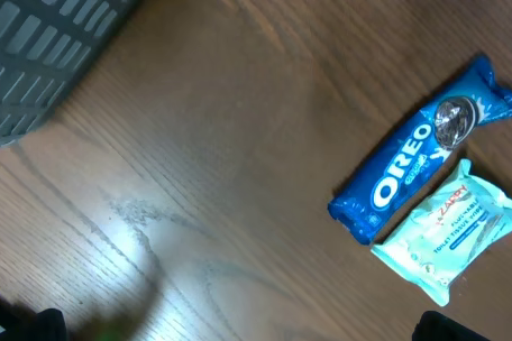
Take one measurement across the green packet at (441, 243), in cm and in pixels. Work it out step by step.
Physical size ~ 11.5 cm
Edges: (407, 278), (498, 187)
Size in pixels = sqrt((498 - 407)**2 + (278 - 187)**2) = 129 px
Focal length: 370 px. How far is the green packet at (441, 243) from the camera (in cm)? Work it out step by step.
Distance from the camera = focal length * physical size / size in pixels = 370 * 11.5 / 129 = 33.0 cm
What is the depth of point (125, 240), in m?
0.373
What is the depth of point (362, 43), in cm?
34.2
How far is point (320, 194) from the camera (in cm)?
36.3
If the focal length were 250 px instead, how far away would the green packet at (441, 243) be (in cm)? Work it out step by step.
Distance from the camera = focal length * physical size / size in pixels = 250 * 11.5 / 129 = 22.3 cm
